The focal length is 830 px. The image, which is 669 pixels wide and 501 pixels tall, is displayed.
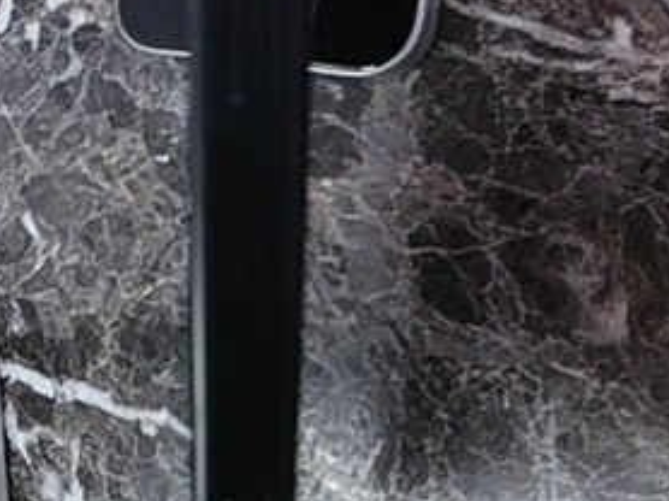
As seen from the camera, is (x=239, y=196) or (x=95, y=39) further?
(x=95, y=39)

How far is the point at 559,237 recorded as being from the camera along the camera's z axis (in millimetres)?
137

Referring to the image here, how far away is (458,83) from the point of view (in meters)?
0.143

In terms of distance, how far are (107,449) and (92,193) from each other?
0.062 m

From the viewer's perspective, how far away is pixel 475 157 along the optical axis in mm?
142

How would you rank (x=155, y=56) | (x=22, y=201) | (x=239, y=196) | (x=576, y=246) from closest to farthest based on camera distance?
(x=239, y=196)
(x=576, y=246)
(x=155, y=56)
(x=22, y=201)

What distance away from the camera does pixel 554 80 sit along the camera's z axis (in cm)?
13.5

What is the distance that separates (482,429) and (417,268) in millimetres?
31

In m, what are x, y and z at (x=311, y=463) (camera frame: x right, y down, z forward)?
(-0.004, 0.043, 0.163)

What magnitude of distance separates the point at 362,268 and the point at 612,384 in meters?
0.050

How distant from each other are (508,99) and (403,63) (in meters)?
0.019

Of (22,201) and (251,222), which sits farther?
(22,201)

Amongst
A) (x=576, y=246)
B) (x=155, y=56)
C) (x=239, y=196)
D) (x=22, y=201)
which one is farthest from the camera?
(x=22, y=201)

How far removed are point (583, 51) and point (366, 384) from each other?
0.238ft

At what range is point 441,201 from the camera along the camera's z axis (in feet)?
0.478

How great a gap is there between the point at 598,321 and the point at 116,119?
0.364 feet

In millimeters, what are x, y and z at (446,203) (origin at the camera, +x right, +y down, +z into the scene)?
(20, -8, 146)

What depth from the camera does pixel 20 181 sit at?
196mm

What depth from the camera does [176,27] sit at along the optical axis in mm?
159

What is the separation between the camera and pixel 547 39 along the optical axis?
0.440 ft

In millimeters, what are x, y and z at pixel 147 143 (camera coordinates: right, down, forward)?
(-40, -24, 175)

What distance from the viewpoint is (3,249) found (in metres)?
0.201

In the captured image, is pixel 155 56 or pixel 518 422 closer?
pixel 518 422
